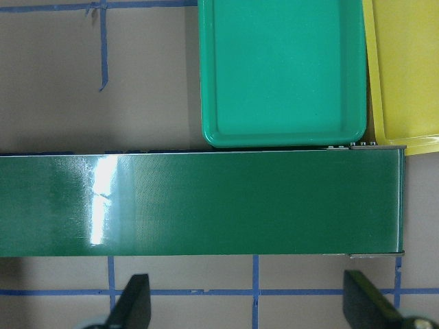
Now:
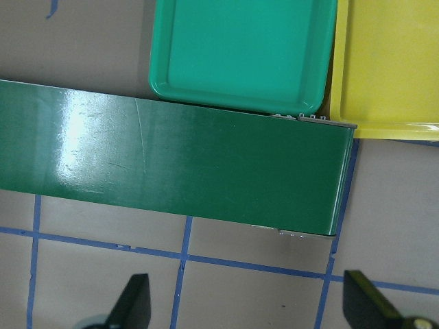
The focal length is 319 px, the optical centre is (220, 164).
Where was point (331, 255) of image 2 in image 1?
[397, 269]
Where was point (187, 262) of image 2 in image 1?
[260, 296]
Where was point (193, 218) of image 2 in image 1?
[259, 257]
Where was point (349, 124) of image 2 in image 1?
[399, 146]
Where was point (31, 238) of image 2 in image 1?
[108, 296]
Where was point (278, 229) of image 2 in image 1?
[349, 254]
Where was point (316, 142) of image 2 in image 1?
[371, 167]
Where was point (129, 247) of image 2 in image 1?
[202, 290]
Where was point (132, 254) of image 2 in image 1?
[206, 297]
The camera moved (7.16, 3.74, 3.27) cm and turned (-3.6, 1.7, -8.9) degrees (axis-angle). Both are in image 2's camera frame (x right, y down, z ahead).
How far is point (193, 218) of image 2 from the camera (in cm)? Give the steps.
Match in image 1: (259, 257)
Lens distortion: small
With the camera's turn undone = (259, 257) rotated by (3.6, -1.7, 8.9) degrees = (236, 240)
Parallax in x = 236 - 193 = 43 px
Pixels from centre = 236 - 220 = 16 px
Depth = (focal length * move right - pixels from centre * move ahead) / parallax = (319 * 7.16 - 16 * 3.27) / 43 = (2284.04 - 52.32) / 43 = 2231.72 / 43 = 51.9 cm
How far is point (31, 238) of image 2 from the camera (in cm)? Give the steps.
Match in image 1: (108, 296)
Lens distortion: small
With the camera's turn undone = (108, 296) rotated by (3.6, -1.7, 8.9) degrees = (82, 255)
Parallax in x = 82 - 31 = 51 px
Pixels from centre = 82 - 220 = -138 px
Depth = (focal length * move right - pixels from centre * move ahead) / parallax = (319 * 7.16 - (-138) * 3.27) / 51 = (2284.04 - (-451.26)) / 51 = 2735.3 / 51 = 53.6 cm
